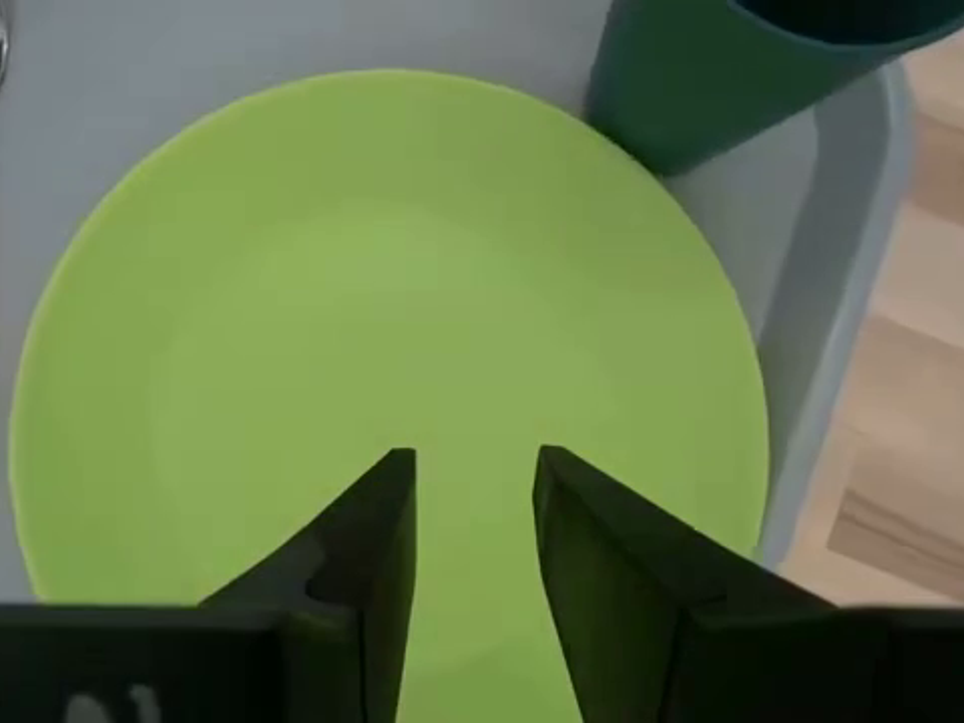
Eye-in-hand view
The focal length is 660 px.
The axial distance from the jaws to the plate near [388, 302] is 12.4 cm.
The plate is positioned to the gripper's left.
